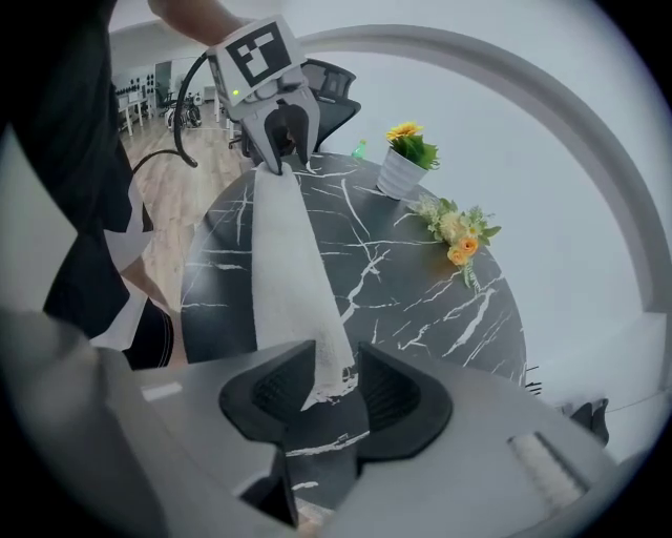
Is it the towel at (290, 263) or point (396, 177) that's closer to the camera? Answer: towel at (290, 263)
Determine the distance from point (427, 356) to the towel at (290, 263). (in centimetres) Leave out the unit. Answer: 18.9
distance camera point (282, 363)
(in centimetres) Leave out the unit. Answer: 7.4
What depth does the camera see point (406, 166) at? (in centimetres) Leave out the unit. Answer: 28.3
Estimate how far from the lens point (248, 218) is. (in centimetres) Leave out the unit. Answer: 18.6
